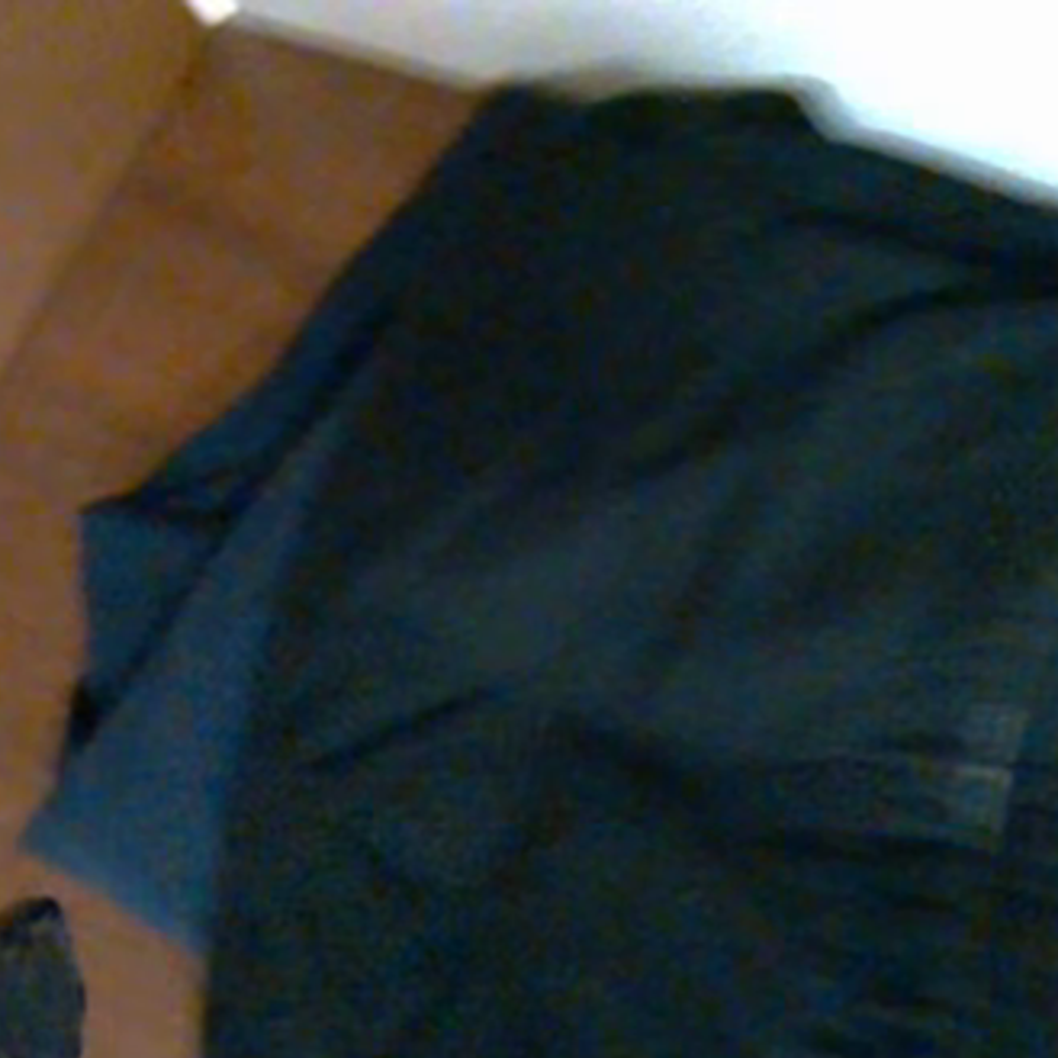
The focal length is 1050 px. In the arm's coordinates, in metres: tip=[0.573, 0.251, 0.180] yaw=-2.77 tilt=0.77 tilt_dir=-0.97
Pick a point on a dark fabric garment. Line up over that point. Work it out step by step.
Dark fabric garment: pixel (940, 557)
Spot straight below the gripper: (723, 915)
Offset right in the image ≈ 0.056 m
Offset up in the image ≈ 0.085 m
Image right, in the arm's axes = (cos(yaw), sin(yaw)) = (cos(-2.77), sin(-2.77)) = (-0.932, -0.363)
Image up, in the arm's axes = (-sin(yaw), cos(yaw)) = (0.363, -0.932)
Move = offset right · image right + offset up · image up = 0.056 · (-0.932, -0.363) + 0.085 · (0.363, -0.932) = (-0.021, -0.100) m
Goal = tip + move = (0.573, 0.251) + (-0.021, -0.100) = (0.552, 0.151) m
Length of the move = √((-0.021)² + (-0.100)²) = 0.102 m
Already lined up (within 0.02 m)? 0.102 ≥ 0.02, so no
